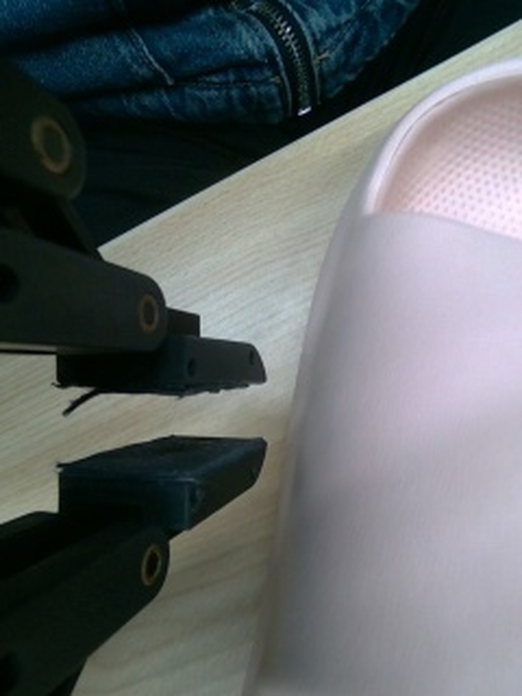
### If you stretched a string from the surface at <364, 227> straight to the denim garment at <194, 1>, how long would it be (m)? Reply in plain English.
Looks like 0.184 m.

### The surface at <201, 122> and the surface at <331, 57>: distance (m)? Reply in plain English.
Best guess: 0.070 m.

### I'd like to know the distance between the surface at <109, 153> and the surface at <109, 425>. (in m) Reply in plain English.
approx 0.156 m

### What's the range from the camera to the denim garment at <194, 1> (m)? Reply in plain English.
I'd say 0.216 m.

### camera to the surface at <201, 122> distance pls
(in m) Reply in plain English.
0.238 m from the camera.

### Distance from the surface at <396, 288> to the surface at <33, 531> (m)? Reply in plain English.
Around 0.070 m, point to point.

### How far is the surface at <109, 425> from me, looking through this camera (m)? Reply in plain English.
The camera is 0.145 m from the surface at <109, 425>.

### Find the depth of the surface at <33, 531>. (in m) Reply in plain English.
0.065 m or so.

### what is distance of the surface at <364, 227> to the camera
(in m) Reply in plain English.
The depth is 0.095 m.

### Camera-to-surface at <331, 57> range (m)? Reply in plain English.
Roughly 0.234 m.

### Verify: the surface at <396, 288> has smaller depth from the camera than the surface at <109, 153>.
yep

